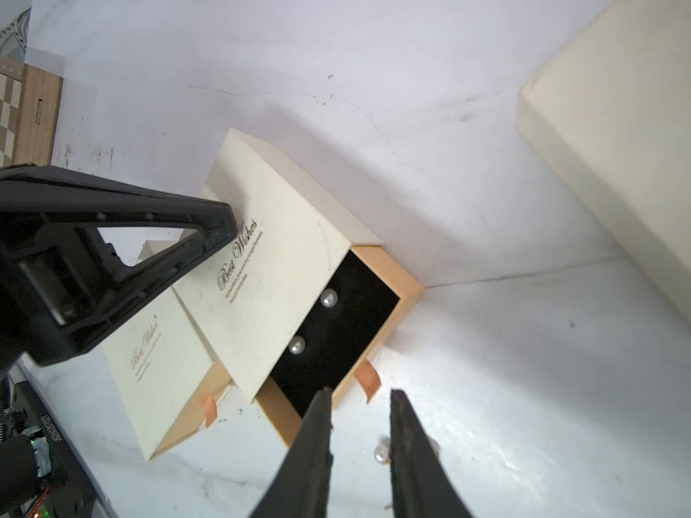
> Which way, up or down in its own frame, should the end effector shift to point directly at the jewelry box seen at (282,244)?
It's up in the gripper's frame.
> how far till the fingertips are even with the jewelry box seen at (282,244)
It's 2.3 inches.
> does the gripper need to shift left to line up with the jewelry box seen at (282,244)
yes
